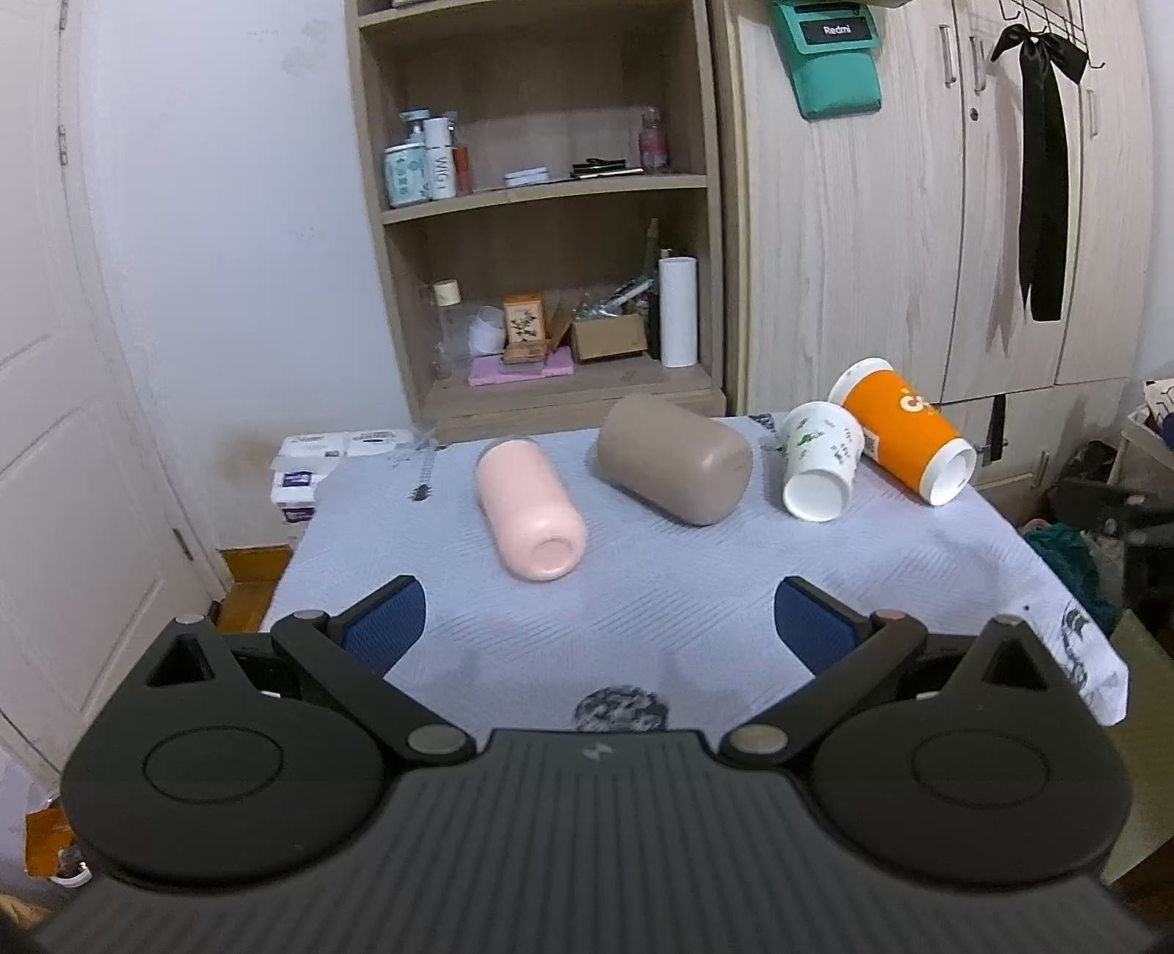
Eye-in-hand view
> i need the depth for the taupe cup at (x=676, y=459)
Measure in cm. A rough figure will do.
Approximately 39 cm.
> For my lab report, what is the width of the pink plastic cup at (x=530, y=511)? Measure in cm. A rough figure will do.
Approximately 6 cm.
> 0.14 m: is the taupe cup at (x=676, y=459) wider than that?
No.
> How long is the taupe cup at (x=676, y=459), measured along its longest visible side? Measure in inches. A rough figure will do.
Approximately 5 in.
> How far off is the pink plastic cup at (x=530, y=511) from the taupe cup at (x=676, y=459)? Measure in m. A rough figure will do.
Approximately 0.11 m.
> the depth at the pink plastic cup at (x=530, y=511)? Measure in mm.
Approximately 351 mm.
